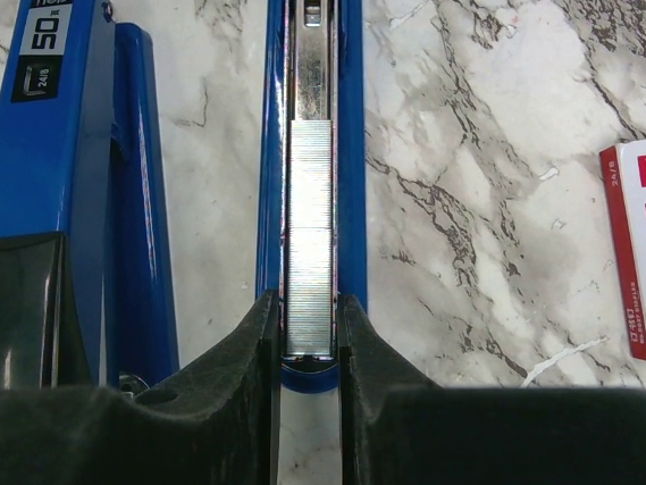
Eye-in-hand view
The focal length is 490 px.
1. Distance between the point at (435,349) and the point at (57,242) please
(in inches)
4 inches
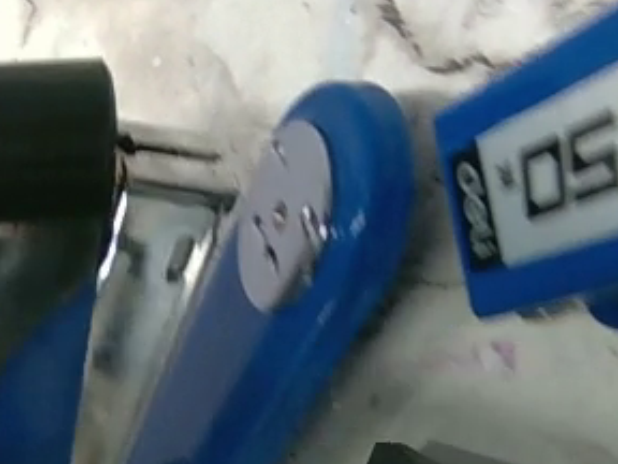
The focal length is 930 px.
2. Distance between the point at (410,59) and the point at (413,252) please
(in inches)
1 inch
